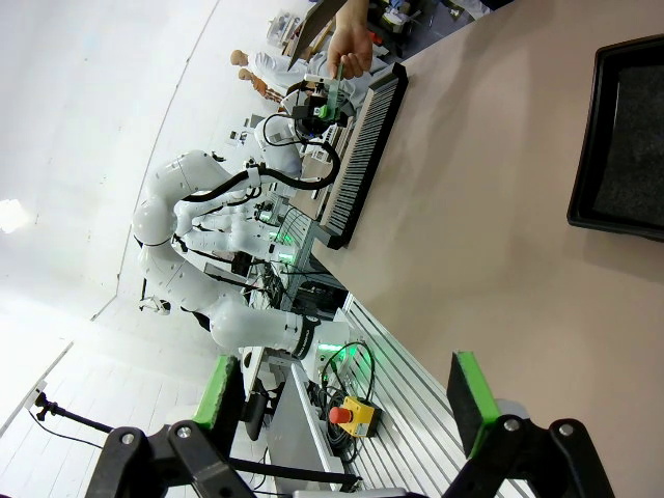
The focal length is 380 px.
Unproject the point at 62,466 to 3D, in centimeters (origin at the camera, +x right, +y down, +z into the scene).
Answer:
(-199.5, 153.9, 190.4)

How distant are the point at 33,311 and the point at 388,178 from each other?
15.543 ft

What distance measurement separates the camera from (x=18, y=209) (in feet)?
8.780

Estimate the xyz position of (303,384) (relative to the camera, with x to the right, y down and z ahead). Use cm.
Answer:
(-9.9, 41.5, 117.1)

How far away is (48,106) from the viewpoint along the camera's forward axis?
382.7 cm

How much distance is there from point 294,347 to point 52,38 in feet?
18.823

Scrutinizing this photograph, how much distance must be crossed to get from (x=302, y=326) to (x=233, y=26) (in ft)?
15.577

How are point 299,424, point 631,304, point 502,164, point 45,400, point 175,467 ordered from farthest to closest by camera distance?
point 299,424
point 45,400
point 502,164
point 631,304
point 175,467

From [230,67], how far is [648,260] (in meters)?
5.118

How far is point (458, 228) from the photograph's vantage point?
0.486m

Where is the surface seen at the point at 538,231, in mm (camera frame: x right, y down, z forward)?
(209, -26, 342)

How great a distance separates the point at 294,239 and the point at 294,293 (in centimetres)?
47.5

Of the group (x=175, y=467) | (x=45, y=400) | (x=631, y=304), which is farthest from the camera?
(x=45, y=400)

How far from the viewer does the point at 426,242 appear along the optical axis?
21.88 inches

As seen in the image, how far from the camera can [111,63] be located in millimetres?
3935

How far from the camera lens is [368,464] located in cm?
75.6

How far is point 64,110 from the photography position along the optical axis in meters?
3.932

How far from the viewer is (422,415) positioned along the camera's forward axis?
0.659m

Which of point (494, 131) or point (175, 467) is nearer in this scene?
point (175, 467)

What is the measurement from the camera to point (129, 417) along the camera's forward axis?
285.6cm

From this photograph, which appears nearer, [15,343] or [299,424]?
[299,424]

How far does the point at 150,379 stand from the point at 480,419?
13.799 ft

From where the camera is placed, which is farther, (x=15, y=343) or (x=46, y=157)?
(x=46, y=157)
